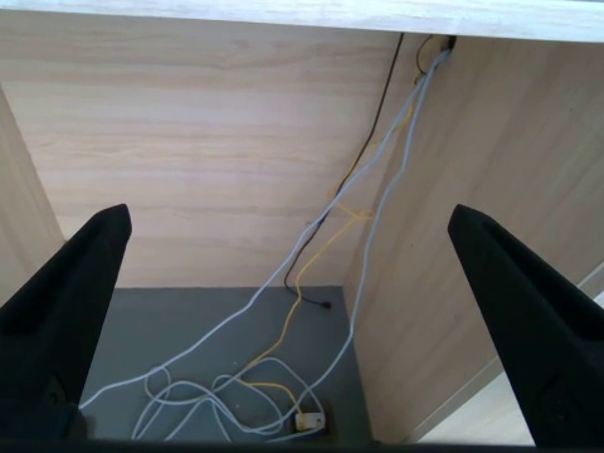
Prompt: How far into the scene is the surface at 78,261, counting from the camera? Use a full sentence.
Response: The surface at 78,261 lies at roughly 3.7 in from the camera.

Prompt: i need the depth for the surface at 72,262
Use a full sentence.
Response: The distance from the camera to the surface at 72,262 comes out to 3.7 in.

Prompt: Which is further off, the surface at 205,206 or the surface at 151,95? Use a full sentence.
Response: Out of the surface at 205,206 and the surface at 151,95, the one further from the camera is the surface at 205,206.

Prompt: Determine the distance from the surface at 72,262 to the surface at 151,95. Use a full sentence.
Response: A straight line from the surface at 72,262 to the surface at 151,95 would be 27.1 in long.

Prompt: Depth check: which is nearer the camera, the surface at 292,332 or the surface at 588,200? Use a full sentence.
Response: The surface at 292,332 and the surface at 588,200 differ in depth, and the closer of them is the surface at 588,200.

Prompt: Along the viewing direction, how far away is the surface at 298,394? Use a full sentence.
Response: Seen from the camera, the surface at 298,394 lies at a depth of 38.9 in.

